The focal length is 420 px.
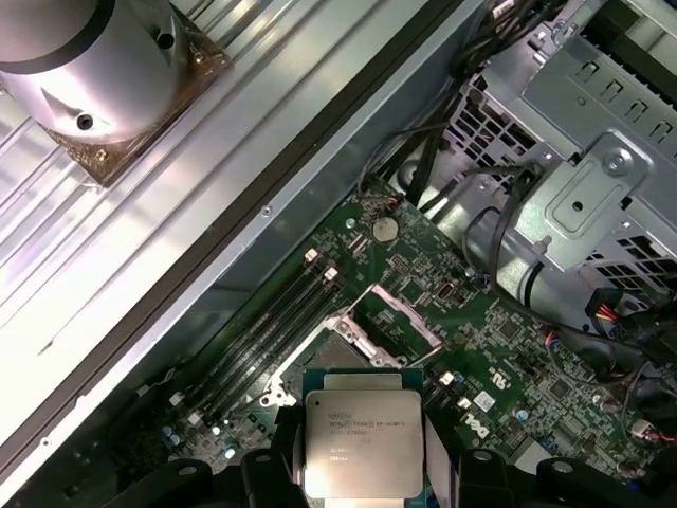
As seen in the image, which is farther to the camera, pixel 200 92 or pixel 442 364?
pixel 200 92

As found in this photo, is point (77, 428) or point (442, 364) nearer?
point (77, 428)

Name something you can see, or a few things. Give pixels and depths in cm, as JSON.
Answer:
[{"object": "thin silvery square-framed cpu cover", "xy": [406, 313], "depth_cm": 32.5}]

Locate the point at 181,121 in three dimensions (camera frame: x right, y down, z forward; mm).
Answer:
(-139, -123, 368)

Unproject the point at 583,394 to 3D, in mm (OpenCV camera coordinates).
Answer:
(187, 103, 316)

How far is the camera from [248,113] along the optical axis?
36.6 cm

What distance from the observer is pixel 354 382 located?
15.1cm

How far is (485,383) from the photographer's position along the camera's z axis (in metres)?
0.319

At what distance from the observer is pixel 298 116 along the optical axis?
36.5cm

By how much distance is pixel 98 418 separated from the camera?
24.7 cm

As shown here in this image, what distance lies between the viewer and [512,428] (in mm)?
316

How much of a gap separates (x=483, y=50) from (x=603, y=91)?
7.7 cm

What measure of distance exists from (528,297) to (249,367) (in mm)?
225

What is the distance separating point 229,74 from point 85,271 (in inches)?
8.44

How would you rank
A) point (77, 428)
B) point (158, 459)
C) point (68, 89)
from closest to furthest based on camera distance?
point (77, 428), point (68, 89), point (158, 459)

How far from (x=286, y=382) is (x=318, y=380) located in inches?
7.07

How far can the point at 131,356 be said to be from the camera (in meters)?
0.180

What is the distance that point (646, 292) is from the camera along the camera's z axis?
30.0cm
